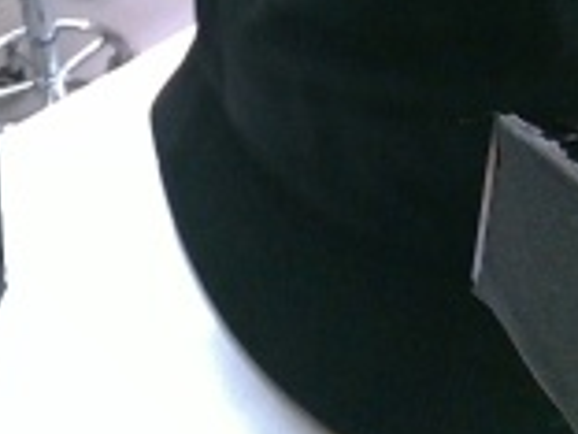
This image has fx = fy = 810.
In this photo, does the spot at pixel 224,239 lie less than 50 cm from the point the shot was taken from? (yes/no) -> yes
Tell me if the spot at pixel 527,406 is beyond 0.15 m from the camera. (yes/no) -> yes
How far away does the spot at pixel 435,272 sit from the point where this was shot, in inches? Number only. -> 9.3
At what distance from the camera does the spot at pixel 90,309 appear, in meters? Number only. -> 0.376
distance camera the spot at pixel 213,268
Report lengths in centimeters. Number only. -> 27.9
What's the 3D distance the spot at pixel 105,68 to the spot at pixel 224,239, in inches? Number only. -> 50.3
